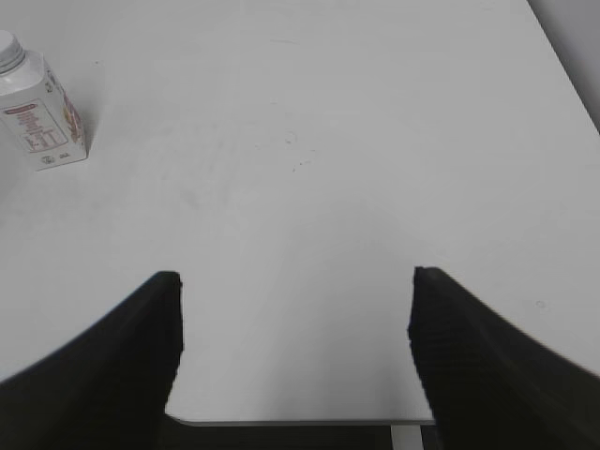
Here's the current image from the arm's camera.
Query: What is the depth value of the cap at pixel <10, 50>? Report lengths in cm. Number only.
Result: 37
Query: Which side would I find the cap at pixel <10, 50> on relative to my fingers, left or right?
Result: left
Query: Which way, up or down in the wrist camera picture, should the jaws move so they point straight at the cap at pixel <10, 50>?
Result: up
